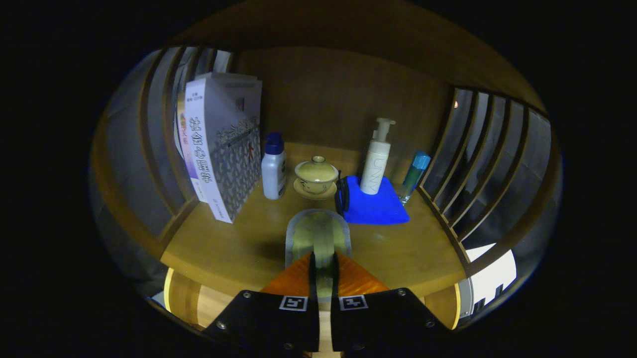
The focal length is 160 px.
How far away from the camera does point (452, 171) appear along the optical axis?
28.3 centimetres

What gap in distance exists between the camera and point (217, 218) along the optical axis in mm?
232

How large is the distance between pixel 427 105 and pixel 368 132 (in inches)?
7.18

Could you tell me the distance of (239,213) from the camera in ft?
0.86

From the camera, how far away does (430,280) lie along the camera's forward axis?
7.00 inches

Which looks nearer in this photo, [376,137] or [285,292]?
[285,292]

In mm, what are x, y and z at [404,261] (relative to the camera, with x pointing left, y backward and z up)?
(-134, -218, -144)

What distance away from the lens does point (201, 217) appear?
0.23m

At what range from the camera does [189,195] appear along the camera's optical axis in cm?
22.8

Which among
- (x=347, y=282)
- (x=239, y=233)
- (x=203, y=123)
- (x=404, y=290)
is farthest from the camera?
(x=239, y=233)

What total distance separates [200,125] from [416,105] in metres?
0.42

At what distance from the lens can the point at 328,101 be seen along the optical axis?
30.8cm

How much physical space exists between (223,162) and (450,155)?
1.492 feet

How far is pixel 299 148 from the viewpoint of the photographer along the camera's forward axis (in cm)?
38.1

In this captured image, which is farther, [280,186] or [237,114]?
[280,186]

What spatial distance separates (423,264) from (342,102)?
39.8cm

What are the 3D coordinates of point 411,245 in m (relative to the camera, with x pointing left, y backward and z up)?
(-0.162, -0.248, -0.125)

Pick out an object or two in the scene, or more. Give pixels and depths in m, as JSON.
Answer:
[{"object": "plain wooden back panel", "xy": [333, 94], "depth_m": 0.297}, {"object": "blue cap", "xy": [273, 142], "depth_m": 0.242}, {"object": "saucer", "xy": [315, 196], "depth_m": 0.318}]
